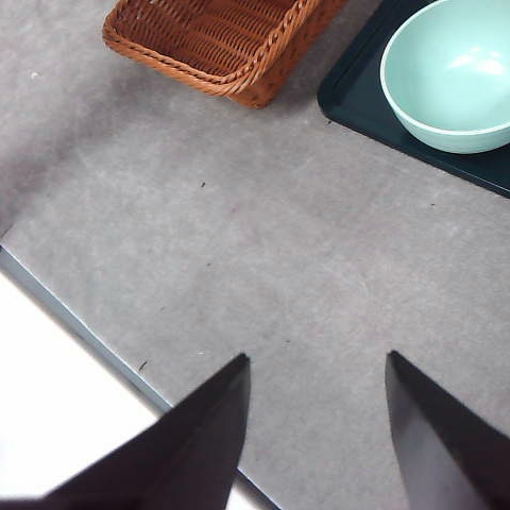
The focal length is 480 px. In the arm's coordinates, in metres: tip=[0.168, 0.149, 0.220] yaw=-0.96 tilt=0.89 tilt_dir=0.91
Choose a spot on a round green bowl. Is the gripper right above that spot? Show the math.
Round green bowl: pixel (473, 69)
Spot straight below the gripper: (423, 442)
Gap right in the picture: about 0.065 m
Gap up in the picture: about 0.268 m
Picture right, in the arm's axes = (cos(yaw), sin(yaw)) = (cos(-0.96), sin(-0.96)) = (0.574, -0.819)
Picture up, in the arm's axes = (-sin(yaw), cos(yaw)) = (0.819, 0.574)
Move = gap right * picture right + gap up * picture up = 0.065 * (0.574, -0.819) + 0.268 * (0.819, 0.574) = (0.257, 0.101) m
Goal = tip + move = (0.168, 0.149) + (0.257, 0.101) = (0.425, 0.250) m
Length of the move = sqrt(0.257^2 + 0.101^2) = 0.276 m
Lined up (within 0.02 m)? 0.276 >= 0.02, so no
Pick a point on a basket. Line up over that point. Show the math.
Basket: pixel (233, 48)
Spot straight below the gripper: (423, 442)
Gap right in the picture: about -0.142 m
Gap up in the picture: about 0.350 m
Picture right, in the arm's axes = (cos(yaw), sin(yaw)) = (cos(-0.96), sin(-0.96)) = (0.574, -0.819)
Picture up, in the arm's axes = (-sin(yaw), cos(yaw)) = (0.819, 0.574)
Move = gap right * picture right + gap up * picture up = -0.142 * (0.574, -0.819) + 0.350 * (0.819, 0.574) = (0.205, 0.317) m
Goal = tip + move = (0.168, 0.149) + (0.205, 0.317) = (0.373, 0.466) m
Length of the move = sqrt(0.205^2 + 0.317^2) = 0.378 m
Lined up already (within 0.02 m)? 0.378 >= 0.02, so no
